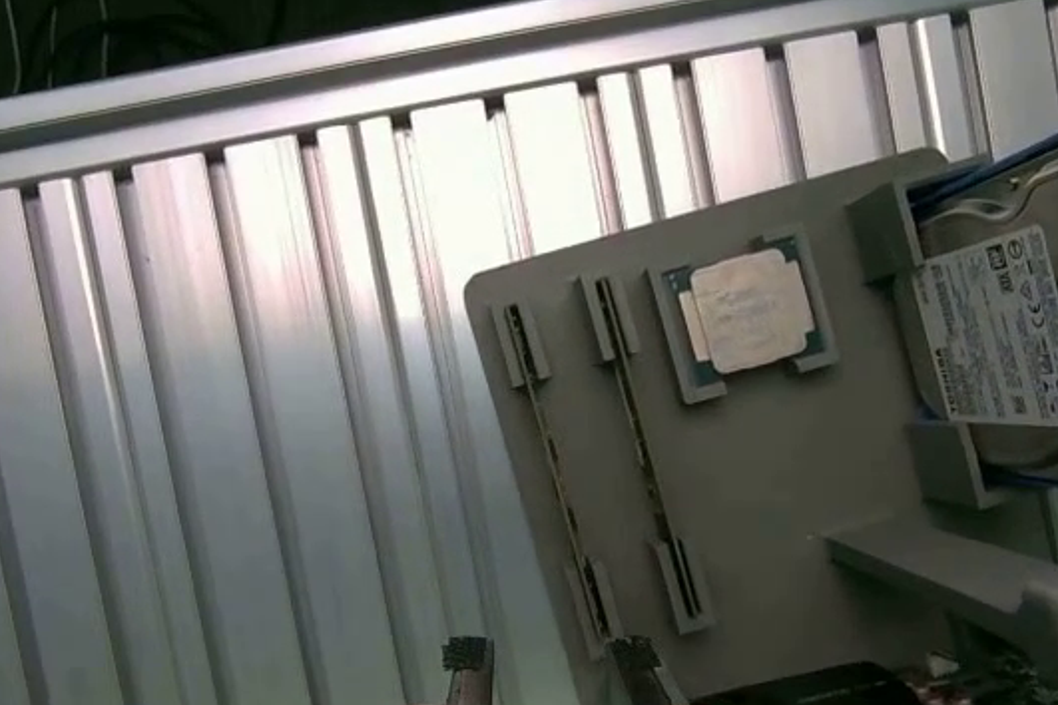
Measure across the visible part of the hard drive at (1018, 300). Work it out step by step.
Actual size ≈ 10.5 cm
Endpoints: (1018, 160), (1018, 474)
Apparent size = 474 − 160 = 314 px
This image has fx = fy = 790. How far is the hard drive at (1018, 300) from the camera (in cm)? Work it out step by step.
Depth = focal length × actual size / apparent size = 790 × 10.5 / 314 = 26.4 cm
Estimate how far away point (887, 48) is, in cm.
32.6
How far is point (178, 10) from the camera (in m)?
1.16
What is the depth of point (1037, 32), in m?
0.33
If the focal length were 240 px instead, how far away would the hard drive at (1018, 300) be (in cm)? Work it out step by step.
Depth = focal length × actual size / apparent size = 240 × 10.5 / 314 = 8.0 cm
